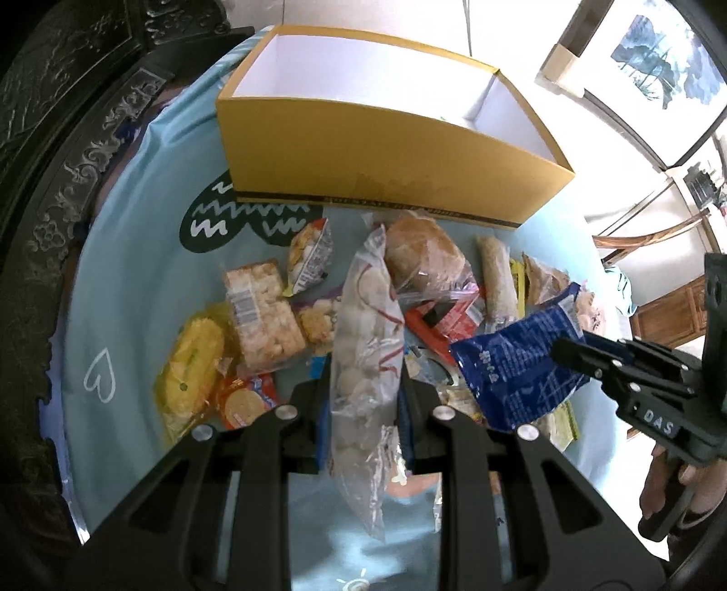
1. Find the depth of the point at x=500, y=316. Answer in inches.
9.0 inches
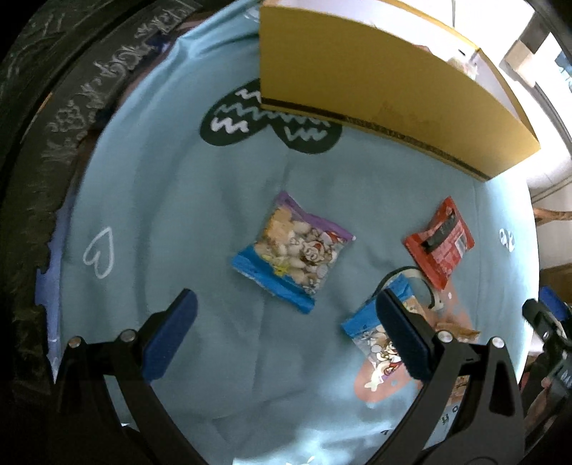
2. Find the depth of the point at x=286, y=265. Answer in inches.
6.8 inches
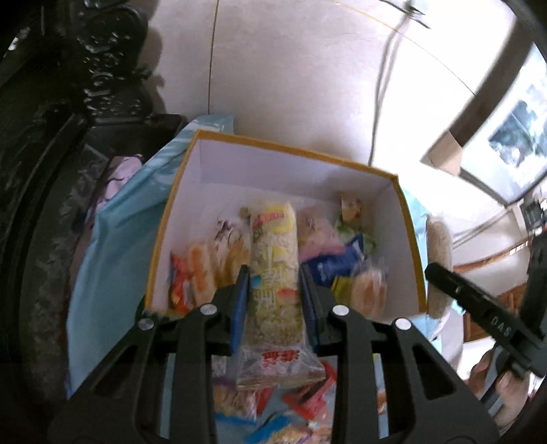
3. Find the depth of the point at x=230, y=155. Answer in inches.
10.7 inches
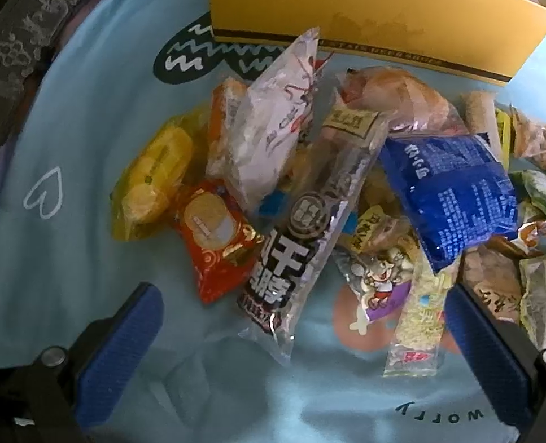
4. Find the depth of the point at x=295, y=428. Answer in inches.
8.3 inches
